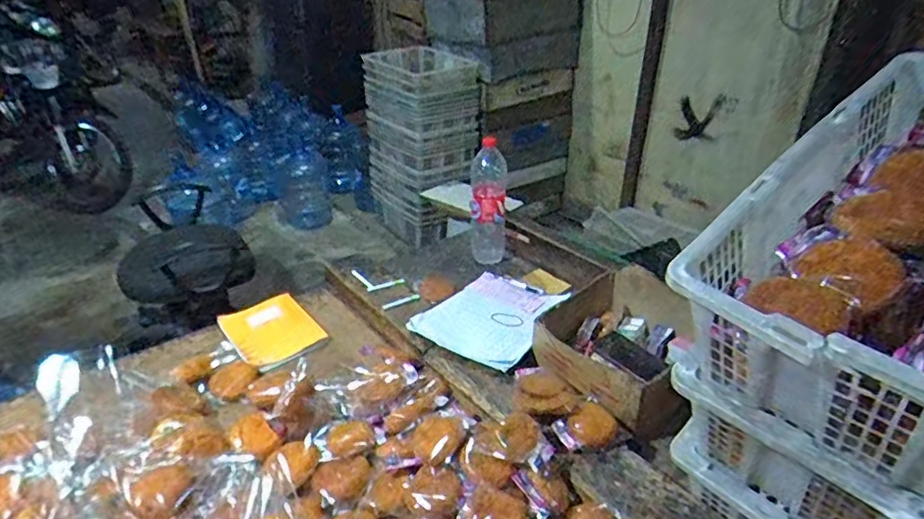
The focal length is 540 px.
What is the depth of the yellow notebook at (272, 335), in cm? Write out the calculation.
Opposite edges: (217, 317), (328, 337)
Actual size ≈ 23.7 cm
Size in the image = √((328 - 217)² + (337 - 317)²) = 113 px
Depth = focal length × actual size / size in the image = 540 × 23.7 / 113 = 113.3 cm
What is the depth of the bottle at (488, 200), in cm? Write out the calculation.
Opposite edges: (489, 135), (488, 265)
Actual size ≈ 32.7 cm
Size in the image = √((489 - 488)² + (265 - 135)²) = 130 px
Depth = focal length × actual size / size in the image = 540 × 32.7 / 130 = 135.8 cm
